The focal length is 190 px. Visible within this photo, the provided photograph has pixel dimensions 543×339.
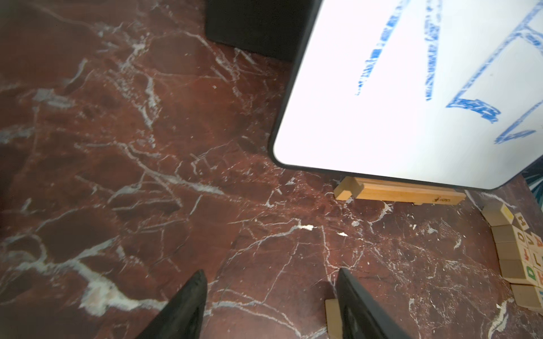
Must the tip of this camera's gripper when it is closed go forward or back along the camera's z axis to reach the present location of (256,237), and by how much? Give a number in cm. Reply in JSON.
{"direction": "forward", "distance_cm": 11.4}

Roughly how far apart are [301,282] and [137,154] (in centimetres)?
21.5

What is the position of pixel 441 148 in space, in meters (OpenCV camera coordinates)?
(0.201, -0.023, 0.225)

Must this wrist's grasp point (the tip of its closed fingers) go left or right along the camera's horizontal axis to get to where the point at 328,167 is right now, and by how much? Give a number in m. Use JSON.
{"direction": "right", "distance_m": 0.062}

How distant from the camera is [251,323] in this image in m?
0.178

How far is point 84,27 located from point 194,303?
32.0 cm

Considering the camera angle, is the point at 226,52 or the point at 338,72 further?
the point at 226,52

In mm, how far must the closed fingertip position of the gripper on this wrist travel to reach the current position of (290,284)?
127

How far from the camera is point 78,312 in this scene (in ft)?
0.466

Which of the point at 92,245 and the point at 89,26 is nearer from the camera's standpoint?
the point at 92,245

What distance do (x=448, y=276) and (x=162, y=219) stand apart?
1.324 ft

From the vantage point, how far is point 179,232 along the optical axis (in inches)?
7.25

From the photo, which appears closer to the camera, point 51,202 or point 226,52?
point 51,202

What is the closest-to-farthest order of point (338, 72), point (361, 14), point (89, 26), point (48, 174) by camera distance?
point (361, 14) → point (338, 72) → point (48, 174) → point (89, 26)

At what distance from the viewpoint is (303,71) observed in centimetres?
13.8

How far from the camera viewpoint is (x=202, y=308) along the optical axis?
0.089 metres

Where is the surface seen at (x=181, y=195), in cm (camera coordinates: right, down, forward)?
(-9.3, 2.6, 19.7)

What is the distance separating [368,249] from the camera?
0.835 ft

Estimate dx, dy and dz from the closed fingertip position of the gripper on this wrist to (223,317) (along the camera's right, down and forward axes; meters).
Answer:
(-0.043, 0.076, 0.077)

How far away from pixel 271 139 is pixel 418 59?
0.131m

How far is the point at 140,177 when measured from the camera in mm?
190

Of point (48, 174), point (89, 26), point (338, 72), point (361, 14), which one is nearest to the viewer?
point (361, 14)

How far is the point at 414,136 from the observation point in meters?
0.203

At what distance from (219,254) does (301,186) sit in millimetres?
126

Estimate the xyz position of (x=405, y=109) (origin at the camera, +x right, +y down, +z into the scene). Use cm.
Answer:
(12.5, -5.2, 17.8)

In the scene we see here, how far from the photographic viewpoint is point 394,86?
6.34 inches

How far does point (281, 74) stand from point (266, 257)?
10.48 inches
